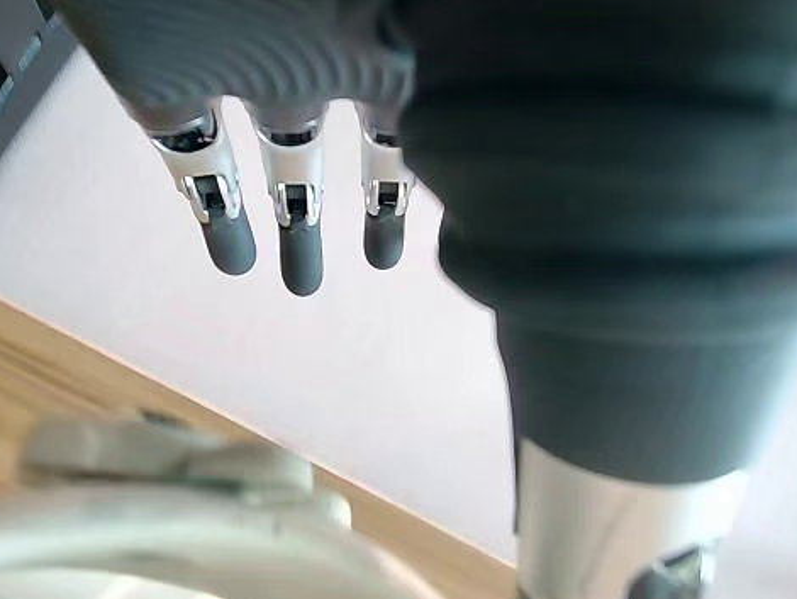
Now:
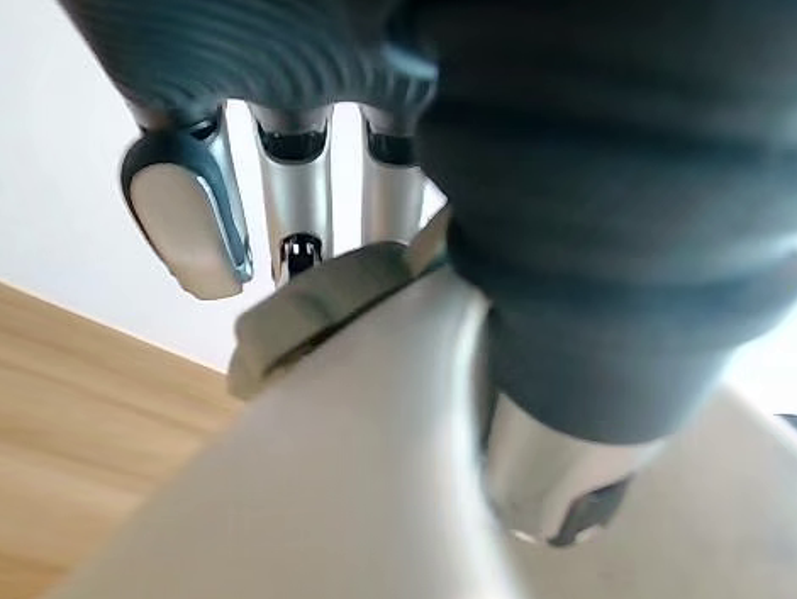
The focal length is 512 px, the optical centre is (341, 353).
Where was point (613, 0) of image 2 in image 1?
on the gripper
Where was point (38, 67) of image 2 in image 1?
[432, 364]
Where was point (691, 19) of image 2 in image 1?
on the gripper
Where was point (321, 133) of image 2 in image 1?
on the gripper
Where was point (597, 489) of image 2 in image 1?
on the gripper
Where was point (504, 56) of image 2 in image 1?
on the gripper
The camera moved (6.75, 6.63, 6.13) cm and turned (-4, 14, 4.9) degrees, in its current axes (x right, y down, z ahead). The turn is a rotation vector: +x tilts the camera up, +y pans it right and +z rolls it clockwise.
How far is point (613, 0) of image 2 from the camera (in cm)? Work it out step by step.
Same point in image 1: it moves with the camera, so can't triangulate
Estimated depth ≈ 4.0 cm
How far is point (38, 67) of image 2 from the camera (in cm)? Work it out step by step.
Same point in image 1: (432, 364)
Lens distortion: small
Corrected for the turn = (432, 364) rotated by (4, -14, -4.9) degrees = (305, 326)
Disparity in x = 305 - 38 = 267 px
Pixels from centre = 305 - 341 = -36 px
Depth = (focal length × move right - pixels from centre × move ahead) / disparity = (512 × 6.75 - (-36) × 6.13) / 267 = (3456 - (-220.68)) / 267 = 3676.68 / 267 = 13.8 cm
